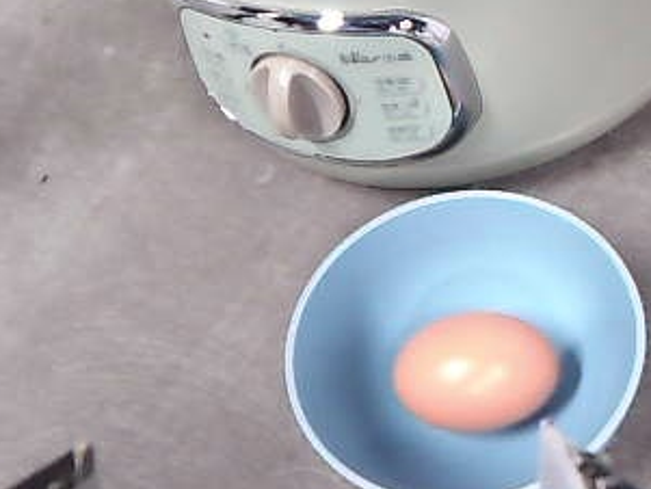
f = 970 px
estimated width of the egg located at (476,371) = 5.8 cm
